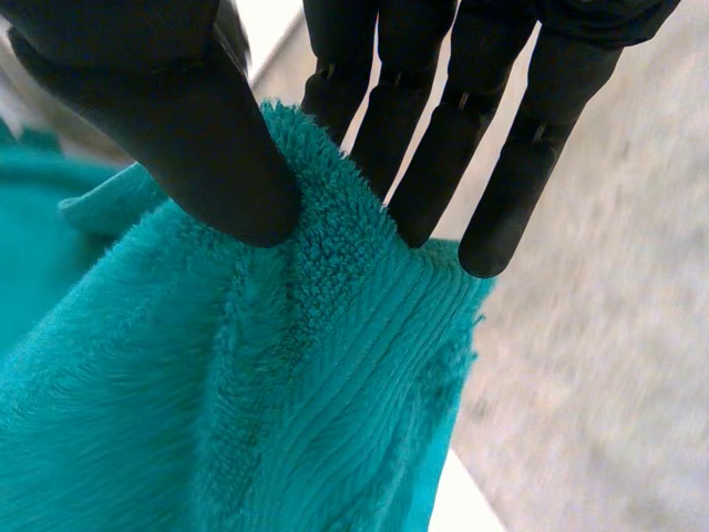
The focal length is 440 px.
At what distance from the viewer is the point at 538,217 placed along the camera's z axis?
572 millimetres

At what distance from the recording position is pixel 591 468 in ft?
1.664

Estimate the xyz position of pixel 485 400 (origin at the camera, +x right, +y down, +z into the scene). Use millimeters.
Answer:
(182, 186, 585)

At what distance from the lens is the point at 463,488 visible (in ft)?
1.831

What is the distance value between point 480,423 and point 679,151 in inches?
16.08

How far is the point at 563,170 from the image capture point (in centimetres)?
56.2

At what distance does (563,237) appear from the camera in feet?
1.811

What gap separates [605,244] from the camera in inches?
20.61

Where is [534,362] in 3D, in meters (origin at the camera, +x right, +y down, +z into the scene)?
(0.235, 0.128, 0.555)

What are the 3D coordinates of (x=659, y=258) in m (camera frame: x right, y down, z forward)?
(0.350, -0.004, 0.490)

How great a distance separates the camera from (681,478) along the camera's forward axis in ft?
1.507

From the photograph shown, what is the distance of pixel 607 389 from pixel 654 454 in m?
0.078

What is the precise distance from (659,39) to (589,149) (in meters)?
0.143

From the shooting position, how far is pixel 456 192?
2.102ft

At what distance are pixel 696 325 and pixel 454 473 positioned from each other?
332 mm

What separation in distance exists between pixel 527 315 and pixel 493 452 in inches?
7.37

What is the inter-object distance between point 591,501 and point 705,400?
0.170 meters

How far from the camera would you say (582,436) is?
0.516 metres
